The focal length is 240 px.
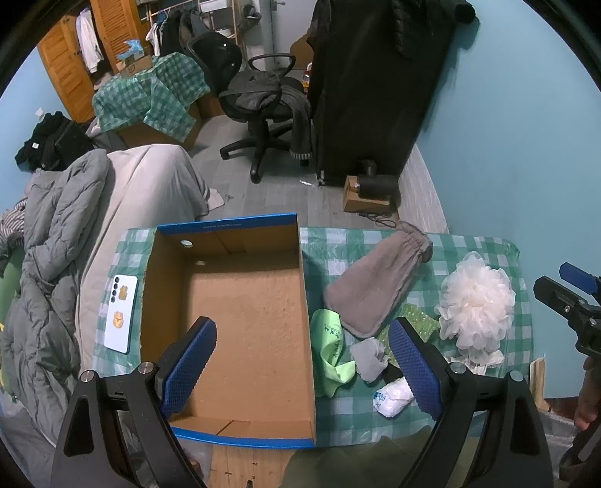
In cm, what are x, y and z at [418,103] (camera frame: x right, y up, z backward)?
(48.7, 59.2, -75.9)

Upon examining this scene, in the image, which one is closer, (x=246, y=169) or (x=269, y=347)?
(x=269, y=347)

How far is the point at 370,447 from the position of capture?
0.258m

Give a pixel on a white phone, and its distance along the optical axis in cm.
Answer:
[121, 311], 35.2 cm

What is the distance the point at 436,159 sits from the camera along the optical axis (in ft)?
2.658

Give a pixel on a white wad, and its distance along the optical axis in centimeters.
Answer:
[392,394], 27.5 centimeters

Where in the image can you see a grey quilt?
[47, 286]

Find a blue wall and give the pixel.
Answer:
[512, 149]

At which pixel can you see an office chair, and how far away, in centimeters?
(267,111), 97.2 centimeters

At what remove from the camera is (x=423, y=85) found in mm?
669

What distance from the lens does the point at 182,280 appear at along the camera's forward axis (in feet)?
1.252

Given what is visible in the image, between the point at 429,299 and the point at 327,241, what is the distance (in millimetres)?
220

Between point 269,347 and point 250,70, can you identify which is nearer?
point 269,347

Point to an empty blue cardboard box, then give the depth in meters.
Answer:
(164, 286), 0.330 meters

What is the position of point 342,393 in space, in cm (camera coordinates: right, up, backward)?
(6.7, -23.3, -30.9)

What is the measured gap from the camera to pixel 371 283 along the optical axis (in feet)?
0.984

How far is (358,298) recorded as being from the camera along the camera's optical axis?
0.295 metres

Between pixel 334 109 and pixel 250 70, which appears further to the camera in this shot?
pixel 250 70

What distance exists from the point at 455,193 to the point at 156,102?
62.67 inches

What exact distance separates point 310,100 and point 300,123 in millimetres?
140

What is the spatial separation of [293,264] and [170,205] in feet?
2.677

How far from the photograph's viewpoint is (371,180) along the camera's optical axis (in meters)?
1.144

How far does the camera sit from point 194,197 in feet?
3.755
